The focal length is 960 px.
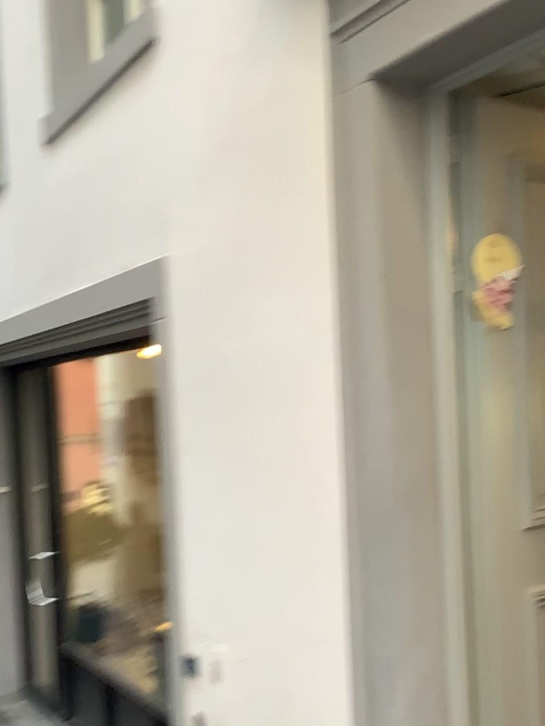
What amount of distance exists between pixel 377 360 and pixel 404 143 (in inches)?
22.5

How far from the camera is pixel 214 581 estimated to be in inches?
135

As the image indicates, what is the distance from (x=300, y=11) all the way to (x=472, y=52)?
681 millimetres

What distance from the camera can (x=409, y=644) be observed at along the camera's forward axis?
2545 mm

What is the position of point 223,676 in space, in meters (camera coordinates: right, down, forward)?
(-0.18, 1.12, 3.39)

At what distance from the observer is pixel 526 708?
2.68 meters

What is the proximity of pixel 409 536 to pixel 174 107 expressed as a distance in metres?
1.88

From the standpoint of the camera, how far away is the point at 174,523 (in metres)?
3.70

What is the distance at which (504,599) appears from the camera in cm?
267

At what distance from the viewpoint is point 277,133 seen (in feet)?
9.67

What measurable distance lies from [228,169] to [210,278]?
1.23ft

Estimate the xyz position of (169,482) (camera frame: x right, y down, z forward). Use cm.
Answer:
(-40, 46, 370)

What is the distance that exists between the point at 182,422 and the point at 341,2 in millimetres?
1585

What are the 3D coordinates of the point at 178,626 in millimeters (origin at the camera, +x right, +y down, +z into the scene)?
(-371, 1037, 3742)

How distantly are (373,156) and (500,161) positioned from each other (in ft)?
1.37

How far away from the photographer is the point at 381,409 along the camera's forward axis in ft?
8.34

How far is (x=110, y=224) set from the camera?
14.0 feet

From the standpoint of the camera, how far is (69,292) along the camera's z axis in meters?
4.67
